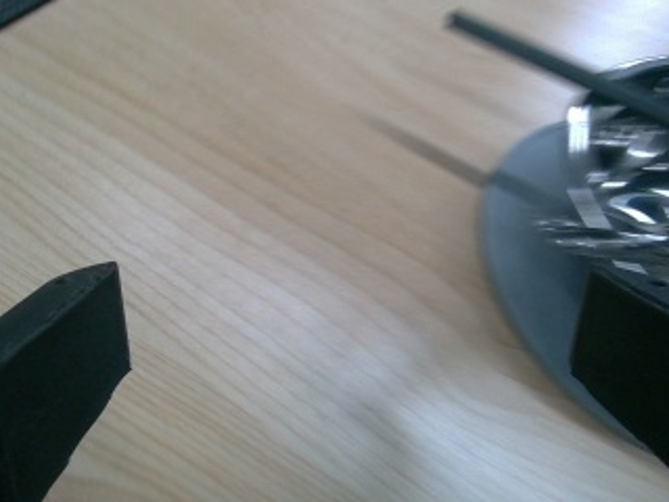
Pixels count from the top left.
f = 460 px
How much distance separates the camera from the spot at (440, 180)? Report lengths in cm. 21 centimetres
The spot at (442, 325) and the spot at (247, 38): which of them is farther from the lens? The spot at (247, 38)
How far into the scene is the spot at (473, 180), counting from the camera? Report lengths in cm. 21 centimetres
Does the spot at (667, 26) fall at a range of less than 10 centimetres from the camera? No
